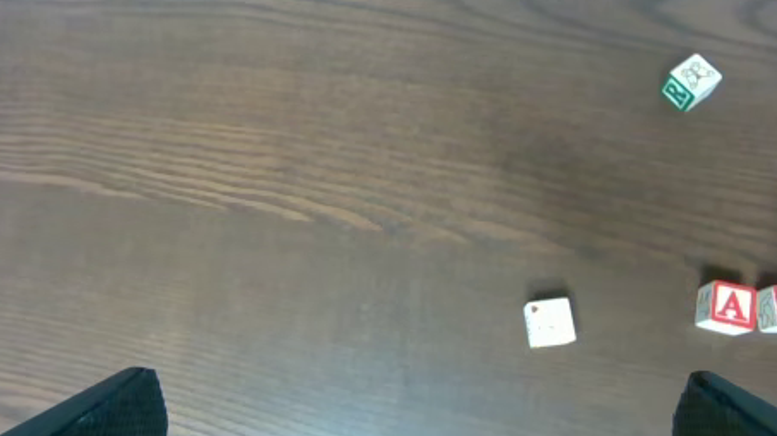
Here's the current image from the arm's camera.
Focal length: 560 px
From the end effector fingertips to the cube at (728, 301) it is 14.7 in.
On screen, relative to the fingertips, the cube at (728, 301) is higher.
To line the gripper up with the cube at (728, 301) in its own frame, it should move 8.8 in right and 6.5 in down.
